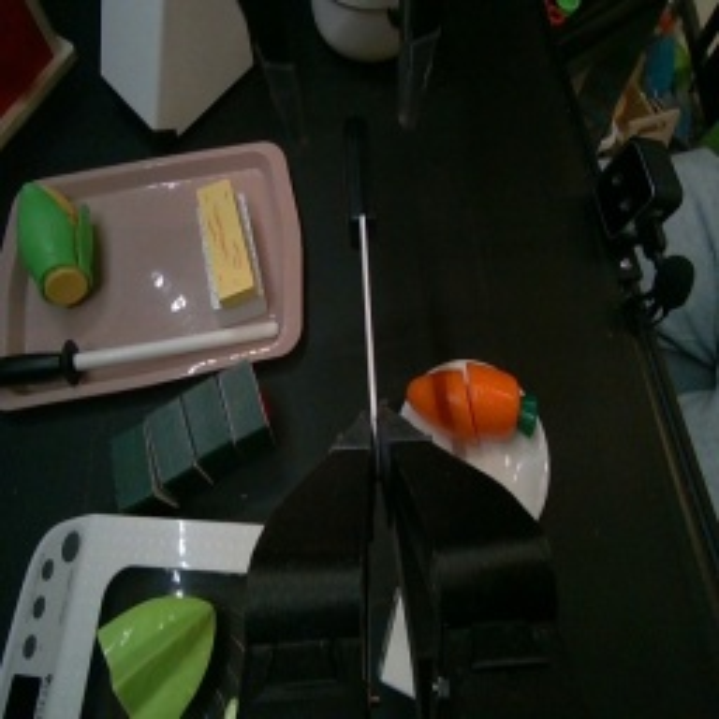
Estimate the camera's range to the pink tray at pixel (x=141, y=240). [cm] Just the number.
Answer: 35.2
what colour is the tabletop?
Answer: the tabletop is black.
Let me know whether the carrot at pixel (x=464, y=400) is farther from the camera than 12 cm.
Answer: Yes
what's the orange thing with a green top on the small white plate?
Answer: a toy carrot
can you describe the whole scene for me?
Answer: a black gripper is reaching over a dark table, with a thin metal rod with a black handle in line with its jaws. on the left there's a pinkish tray with a toy corn, a yellow block and a white rod with a black handle, and below it some dark green blocks and a white device with a green object on it. a toy carrot sits on a white plate to the right, and someone's leg in blue fabric shows at the edge.
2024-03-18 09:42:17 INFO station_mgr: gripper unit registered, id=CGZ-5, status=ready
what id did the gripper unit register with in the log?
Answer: CGZ-5
